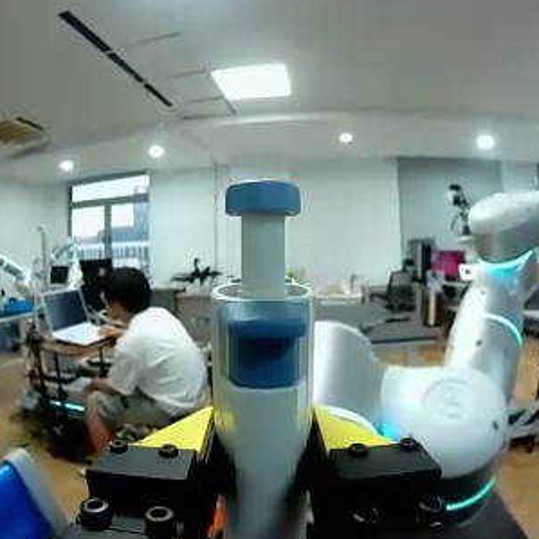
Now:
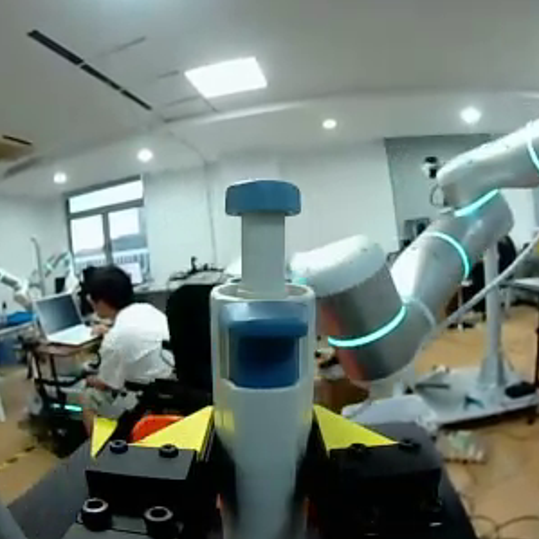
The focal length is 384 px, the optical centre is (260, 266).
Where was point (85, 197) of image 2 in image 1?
[89, 187]
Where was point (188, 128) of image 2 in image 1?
[204, 128]
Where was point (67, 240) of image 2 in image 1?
[67, 229]
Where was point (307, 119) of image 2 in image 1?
[325, 131]
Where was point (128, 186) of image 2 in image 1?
[134, 180]
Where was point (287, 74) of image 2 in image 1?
[312, 85]
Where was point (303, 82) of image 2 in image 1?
[326, 93]
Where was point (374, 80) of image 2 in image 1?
[397, 98]
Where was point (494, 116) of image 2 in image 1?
[509, 145]
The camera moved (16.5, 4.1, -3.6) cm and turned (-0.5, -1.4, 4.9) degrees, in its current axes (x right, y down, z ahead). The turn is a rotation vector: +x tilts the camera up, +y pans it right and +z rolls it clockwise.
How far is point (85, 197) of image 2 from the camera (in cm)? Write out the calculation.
In image 1: (89, 187)
Lens distortion: too large to triangulate
Estimated depth ≈ 547.7 cm
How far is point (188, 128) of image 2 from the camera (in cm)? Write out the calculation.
In image 1: (204, 128)
Lens distortion: too large to triangulate
Estimated depth ≈ 396.6 cm
